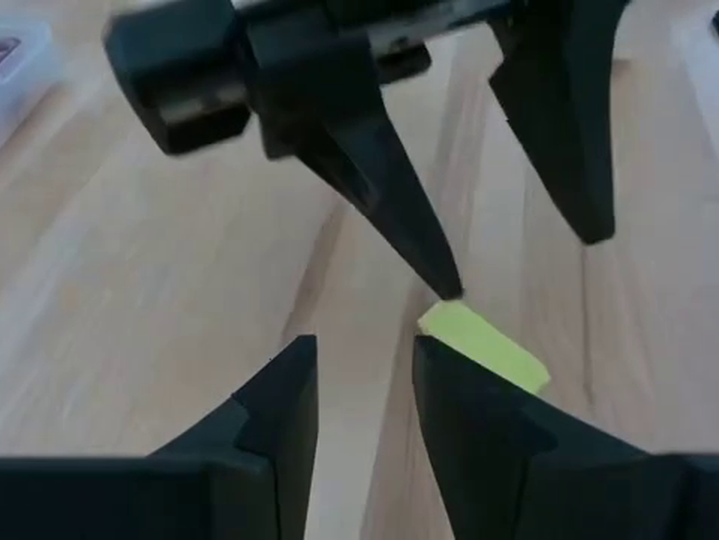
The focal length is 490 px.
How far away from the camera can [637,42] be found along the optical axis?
0.347m

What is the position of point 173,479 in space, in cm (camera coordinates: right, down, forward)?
(-1.4, 1.5, 3.4)

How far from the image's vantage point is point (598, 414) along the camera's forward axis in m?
0.180

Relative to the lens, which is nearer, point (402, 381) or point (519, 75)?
point (519, 75)

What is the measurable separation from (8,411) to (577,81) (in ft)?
0.763

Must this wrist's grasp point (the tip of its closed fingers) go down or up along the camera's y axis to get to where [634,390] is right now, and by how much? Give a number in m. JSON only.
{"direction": "down", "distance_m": 0.024}

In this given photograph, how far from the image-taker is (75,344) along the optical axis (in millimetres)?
198

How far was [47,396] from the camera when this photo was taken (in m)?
0.183

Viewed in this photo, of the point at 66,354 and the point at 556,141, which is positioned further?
the point at 66,354

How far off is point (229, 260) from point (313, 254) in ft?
0.131

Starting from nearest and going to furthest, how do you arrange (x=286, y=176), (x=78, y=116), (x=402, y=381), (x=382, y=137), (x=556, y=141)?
1. (x=382, y=137)
2. (x=556, y=141)
3. (x=402, y=381)
4. (x=286, y=176)
5. (x=78, y=116)

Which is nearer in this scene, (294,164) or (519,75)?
(519,75)

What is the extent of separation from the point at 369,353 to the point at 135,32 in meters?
0.135

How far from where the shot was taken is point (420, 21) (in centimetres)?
15.2

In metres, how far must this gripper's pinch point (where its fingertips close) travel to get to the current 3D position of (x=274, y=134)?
0.076

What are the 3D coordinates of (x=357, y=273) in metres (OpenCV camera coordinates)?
(-0.002, 0.002, 0.221)

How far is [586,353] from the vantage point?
196 mm

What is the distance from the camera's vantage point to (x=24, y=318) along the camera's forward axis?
20.6cm

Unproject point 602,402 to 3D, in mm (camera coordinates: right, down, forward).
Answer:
(88, 48, 183)

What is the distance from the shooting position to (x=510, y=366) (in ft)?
0.624

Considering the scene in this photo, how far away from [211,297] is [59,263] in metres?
0.084

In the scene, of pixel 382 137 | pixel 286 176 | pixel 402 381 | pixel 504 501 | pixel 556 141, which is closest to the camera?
pixel 504 501

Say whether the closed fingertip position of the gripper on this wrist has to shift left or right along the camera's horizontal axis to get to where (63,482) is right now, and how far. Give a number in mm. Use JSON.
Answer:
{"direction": "left", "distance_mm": 23}

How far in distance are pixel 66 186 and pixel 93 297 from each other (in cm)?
8.9

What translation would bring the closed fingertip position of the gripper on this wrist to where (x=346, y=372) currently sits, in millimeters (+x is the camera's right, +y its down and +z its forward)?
(-7, 20, 81)

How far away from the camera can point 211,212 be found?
0.248 metres
